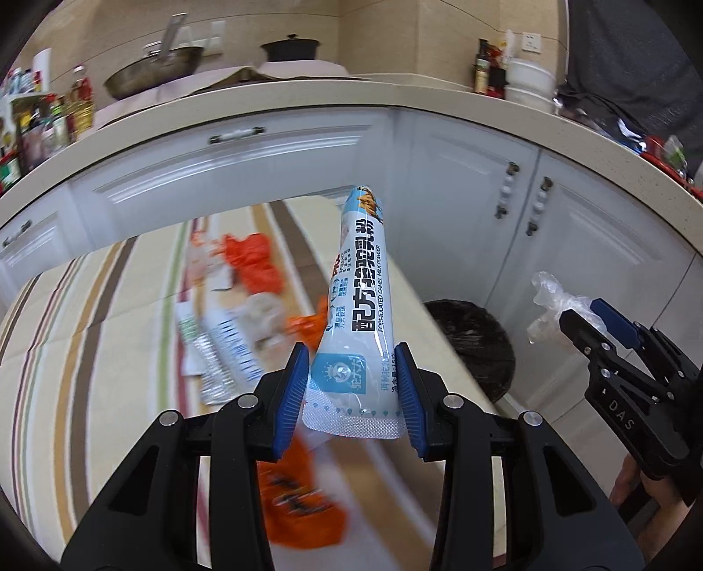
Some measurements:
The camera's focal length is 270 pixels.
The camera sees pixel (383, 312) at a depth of 4.9in.
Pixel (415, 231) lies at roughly 29.6in from the camera.
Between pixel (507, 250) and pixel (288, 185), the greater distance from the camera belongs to pixel (288, 185).
